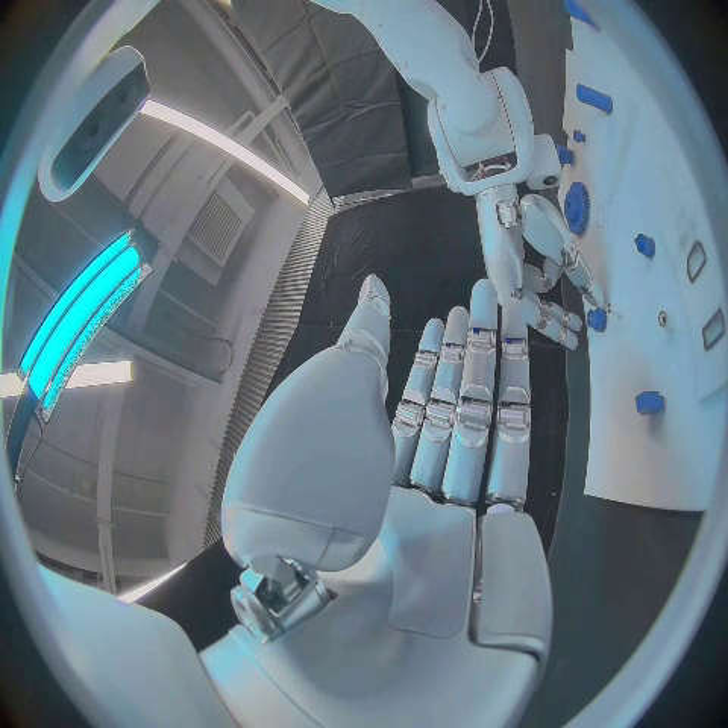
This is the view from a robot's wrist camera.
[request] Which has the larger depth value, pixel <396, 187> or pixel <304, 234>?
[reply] pixel <304, 234>
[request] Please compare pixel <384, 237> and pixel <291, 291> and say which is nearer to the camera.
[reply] pixel <384, 237>
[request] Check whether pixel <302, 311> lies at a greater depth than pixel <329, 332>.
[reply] yes
